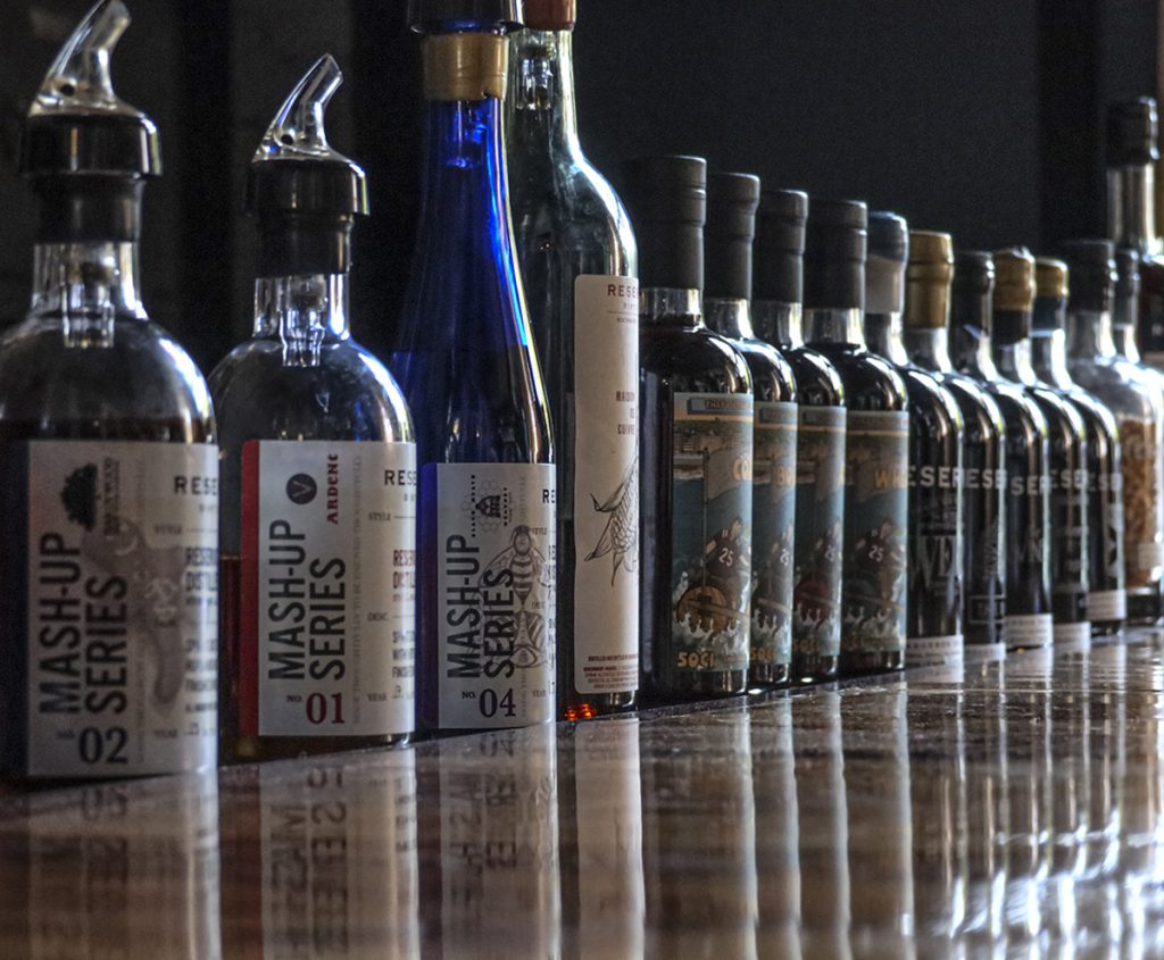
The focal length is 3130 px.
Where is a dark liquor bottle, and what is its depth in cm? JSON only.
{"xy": [309, 475], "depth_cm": 107.2}
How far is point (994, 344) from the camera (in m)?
1.75
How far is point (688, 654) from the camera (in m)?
1.31
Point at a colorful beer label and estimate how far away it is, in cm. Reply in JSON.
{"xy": [712, 531], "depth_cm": 132.3}
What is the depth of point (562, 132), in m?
1.28
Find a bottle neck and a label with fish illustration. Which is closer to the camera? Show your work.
Bottle neck: at (86, 288), depth ≈ 102.5 cm
Label with fish illustration: at (605, 485), depth ≈ 125.9 cm
Compare the depths: 102.5 < 125.9
Answer: bottle neck
